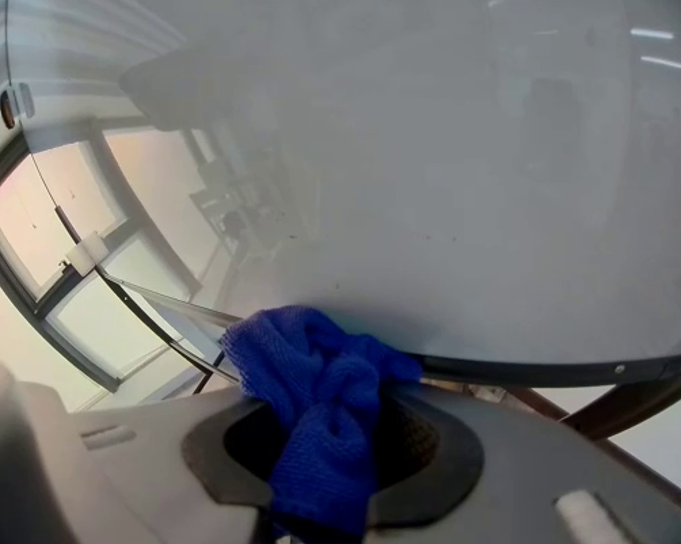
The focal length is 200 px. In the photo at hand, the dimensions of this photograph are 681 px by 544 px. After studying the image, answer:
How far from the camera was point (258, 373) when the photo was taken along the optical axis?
7.6 centimetres

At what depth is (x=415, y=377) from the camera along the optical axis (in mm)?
96

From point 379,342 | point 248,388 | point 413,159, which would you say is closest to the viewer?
point 413,159

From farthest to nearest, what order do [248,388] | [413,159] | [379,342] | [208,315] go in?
1. [208,315]
2. [379,342]
3. [248,388]
4. [413,159]

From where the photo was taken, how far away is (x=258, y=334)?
0.08 metres

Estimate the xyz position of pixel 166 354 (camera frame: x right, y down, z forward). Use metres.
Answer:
(-1.236, 0.594, 1.128)

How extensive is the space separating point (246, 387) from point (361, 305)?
0.210 feet

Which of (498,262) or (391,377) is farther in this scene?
(391,377)

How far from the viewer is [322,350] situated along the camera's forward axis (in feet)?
0.31

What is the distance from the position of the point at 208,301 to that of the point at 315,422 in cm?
13.7

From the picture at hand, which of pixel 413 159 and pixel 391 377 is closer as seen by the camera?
pixel 413 159

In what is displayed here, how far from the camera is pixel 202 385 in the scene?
93.7 centimetres

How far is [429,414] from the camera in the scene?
0.204 feet

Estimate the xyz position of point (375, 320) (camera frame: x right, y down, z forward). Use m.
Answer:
(0.018, 0.025, 0.101)

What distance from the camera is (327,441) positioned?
0.203ft

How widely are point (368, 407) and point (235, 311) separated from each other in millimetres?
113

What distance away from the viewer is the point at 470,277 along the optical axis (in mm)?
60

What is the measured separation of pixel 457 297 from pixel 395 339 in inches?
1.90

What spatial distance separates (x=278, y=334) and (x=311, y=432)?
0.04 metres

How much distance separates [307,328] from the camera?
9.6 centimetres

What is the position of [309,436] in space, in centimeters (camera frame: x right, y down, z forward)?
(-1.1, 6.0, 6.3)

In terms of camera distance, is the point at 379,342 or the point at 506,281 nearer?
the point at 506,281

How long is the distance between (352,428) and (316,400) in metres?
0.02
